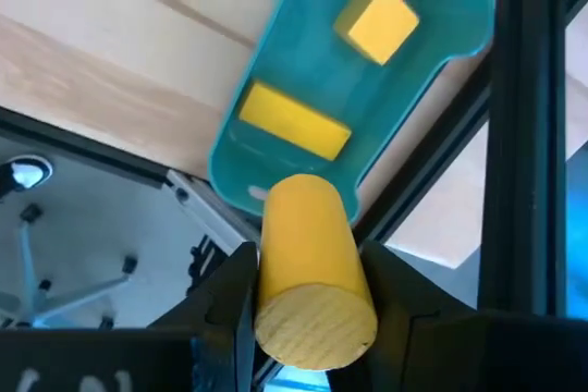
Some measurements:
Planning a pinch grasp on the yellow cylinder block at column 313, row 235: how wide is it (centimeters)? I'd say 2.6 centimeters.
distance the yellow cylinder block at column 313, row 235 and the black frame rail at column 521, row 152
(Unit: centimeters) Best guess: 10.5 centimeters.
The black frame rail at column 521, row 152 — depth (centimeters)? It's 13.9 centimeters away.
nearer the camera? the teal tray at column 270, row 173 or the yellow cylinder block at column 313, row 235 the yellow cylinder block
